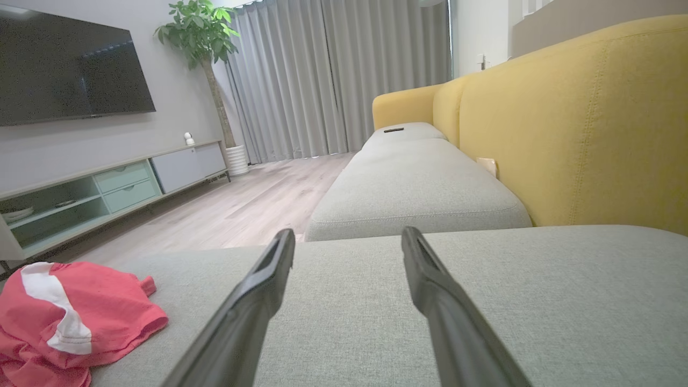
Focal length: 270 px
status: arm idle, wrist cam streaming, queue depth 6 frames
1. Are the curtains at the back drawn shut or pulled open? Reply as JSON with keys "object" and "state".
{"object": "curtains", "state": "drawn shut"}
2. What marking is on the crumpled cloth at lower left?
A white stripe
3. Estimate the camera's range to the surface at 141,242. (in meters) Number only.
1.74
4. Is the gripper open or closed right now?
Open
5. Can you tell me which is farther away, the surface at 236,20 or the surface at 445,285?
surface at 236,20
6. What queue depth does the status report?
6 frames
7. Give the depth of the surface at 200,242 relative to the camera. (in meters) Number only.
1.57
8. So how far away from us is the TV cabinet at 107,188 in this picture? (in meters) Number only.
1.85
